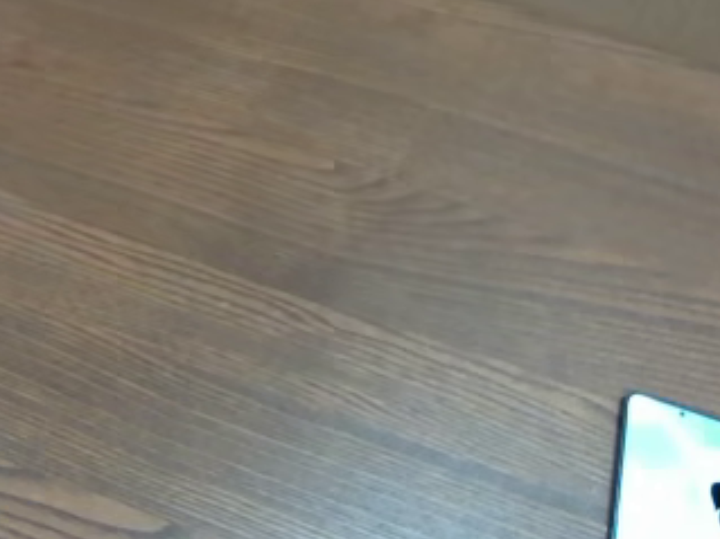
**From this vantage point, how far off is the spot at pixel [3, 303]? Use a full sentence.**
The distance between the lens and the spot at pixel [3, 303] is 46.5 centimetres.

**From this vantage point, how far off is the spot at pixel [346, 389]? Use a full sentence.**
The distance between the lens and the spot at pixel [346, 389] is 47.3 centimetres.

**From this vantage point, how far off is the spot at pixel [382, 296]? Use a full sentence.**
The distance between the lens and the spot at pixel [382, 296] is 51.0 centimetres.

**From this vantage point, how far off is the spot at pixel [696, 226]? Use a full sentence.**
The distance between the lens and the spot at pixel [696, 226] is 58.6 centimetres.

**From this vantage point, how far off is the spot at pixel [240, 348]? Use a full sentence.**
The distance between the lens and the spot at pixel [240, 348] is 47.5 centimetres.

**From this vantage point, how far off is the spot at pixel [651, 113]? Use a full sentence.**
The distance between the lens and the spot at pixel [651, 113] is 64.4 centimetres.

